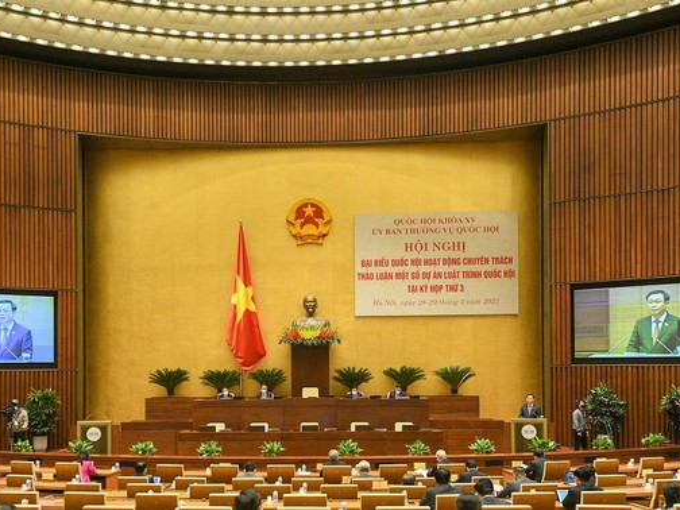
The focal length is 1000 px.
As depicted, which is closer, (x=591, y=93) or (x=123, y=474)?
(x=123, y=474)

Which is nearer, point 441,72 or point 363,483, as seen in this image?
point 363,483

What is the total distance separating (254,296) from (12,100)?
636cm

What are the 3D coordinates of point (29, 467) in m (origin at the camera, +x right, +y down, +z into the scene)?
(-4.00, 2.74, 12.83)

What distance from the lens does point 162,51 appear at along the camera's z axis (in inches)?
798

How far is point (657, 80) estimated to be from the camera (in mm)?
18394

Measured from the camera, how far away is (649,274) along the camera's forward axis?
18328 millimetres

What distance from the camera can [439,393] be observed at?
20949mm

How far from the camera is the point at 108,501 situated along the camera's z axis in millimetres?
10262

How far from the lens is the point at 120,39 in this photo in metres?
19.9

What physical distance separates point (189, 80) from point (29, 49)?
3.42 m

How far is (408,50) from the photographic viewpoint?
20.3 m

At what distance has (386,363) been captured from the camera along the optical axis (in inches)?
834

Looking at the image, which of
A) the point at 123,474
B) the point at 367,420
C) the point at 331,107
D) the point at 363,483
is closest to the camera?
the point at 363,483

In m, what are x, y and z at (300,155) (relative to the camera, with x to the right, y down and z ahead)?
(-0.86, -2.15, 21.71)

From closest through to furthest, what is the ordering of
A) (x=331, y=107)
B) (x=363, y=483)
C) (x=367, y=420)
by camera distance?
(x=363, y=483) < (x=367, y=420) < (x=331, y=107)

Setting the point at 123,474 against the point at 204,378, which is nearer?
the point at 123,474

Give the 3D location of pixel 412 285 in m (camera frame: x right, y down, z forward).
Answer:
(1.52, 0.64, 21.19)

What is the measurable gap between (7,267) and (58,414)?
3.02 m

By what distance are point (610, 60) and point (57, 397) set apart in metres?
12.5

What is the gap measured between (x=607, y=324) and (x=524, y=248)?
283 centimetres

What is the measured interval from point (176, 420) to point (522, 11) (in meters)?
10.2

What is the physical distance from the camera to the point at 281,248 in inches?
856
